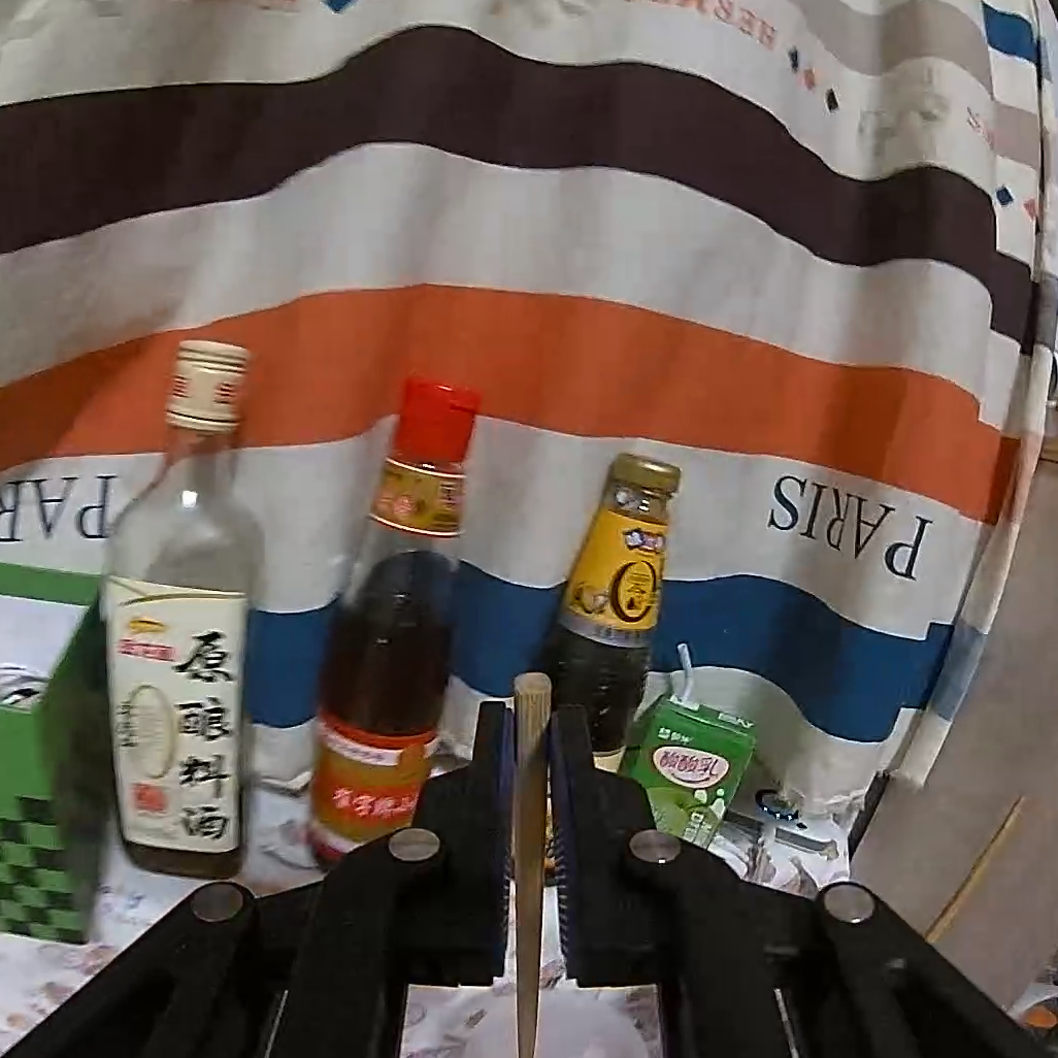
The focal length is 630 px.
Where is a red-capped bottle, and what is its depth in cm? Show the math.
Position in the image: (385, 668)
Edges: (336, 613), (451, 635)
Size in pixels = √((451 - 336)² + (635 - 613)²) = 117 px
Physical size ≈ 5.3 cm
Depth = focal length · physical size / size in pixels = 630 · 5.3 / 117 = 28.5 cm
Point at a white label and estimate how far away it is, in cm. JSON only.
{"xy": [173, 640], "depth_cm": 22.7}
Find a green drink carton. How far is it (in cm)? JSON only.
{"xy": [689, 752], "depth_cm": 35.1}
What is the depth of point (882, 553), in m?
0.297
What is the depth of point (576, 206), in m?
0.262
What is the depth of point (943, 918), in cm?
33.7
